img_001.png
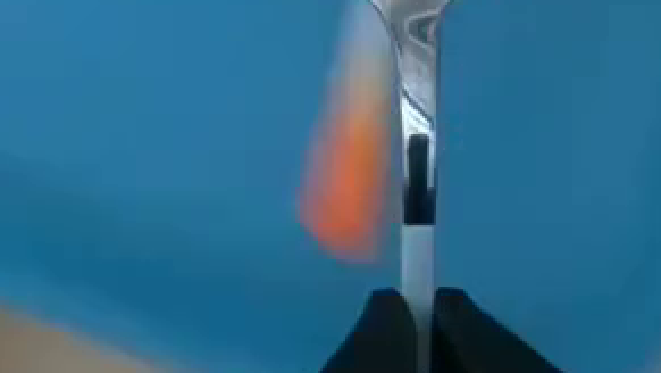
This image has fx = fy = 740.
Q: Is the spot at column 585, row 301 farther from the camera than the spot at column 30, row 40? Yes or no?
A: No.
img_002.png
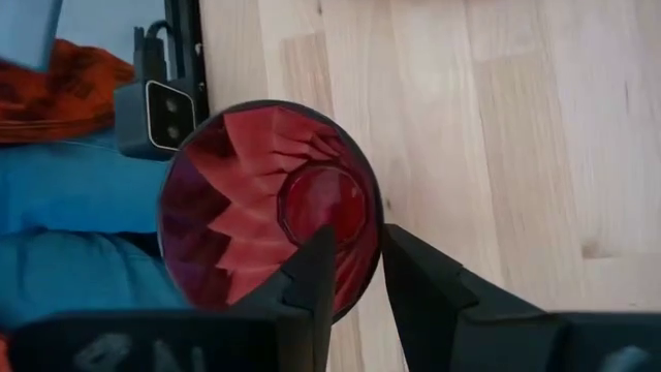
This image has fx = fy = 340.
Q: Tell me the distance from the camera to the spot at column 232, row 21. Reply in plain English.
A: It's roughly 25.1 centimetres from the lens.
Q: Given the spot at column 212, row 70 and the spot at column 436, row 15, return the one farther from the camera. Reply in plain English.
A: The spot at column 212, row 70 is deeper.
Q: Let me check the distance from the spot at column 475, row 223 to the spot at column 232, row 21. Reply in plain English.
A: Approximately 22.5 centimetres.
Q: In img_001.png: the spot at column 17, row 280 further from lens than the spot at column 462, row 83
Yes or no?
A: Yes.
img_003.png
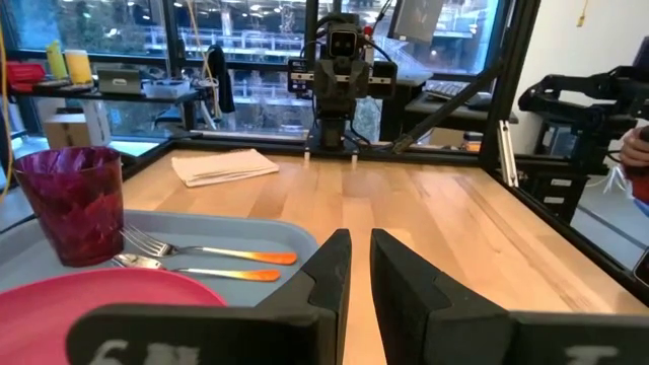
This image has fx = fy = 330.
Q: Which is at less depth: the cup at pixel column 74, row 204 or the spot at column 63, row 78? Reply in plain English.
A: The cup at pixel column 74, row 204 is in front.
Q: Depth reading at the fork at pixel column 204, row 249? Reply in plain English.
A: The camera is 39.7 centimetres from the fork at pixel column 204, row 249.
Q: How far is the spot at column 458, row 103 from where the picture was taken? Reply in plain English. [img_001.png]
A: That's 18.8 centimetres.
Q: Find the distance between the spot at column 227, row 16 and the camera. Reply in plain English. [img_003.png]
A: 308.3 centimetres or so.
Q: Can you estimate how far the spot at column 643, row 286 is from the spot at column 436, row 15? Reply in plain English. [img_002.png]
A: 20.5 centimetres
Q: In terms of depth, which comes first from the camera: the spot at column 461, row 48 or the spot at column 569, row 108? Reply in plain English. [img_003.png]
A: It looks like the spot at column 569, row 108 is nearer.
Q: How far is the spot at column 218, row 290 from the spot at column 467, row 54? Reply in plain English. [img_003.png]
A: approx 366.9 centimetres
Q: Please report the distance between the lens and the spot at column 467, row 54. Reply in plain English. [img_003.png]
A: The spot at column 467, row 54 sits about 333.3 centimetres away.
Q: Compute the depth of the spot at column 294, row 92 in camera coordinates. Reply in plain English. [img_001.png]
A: Approximately 20.2 centimetres.
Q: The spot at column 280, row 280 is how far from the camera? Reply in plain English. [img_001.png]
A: It's roughly 19.8 centimetres from the lens.
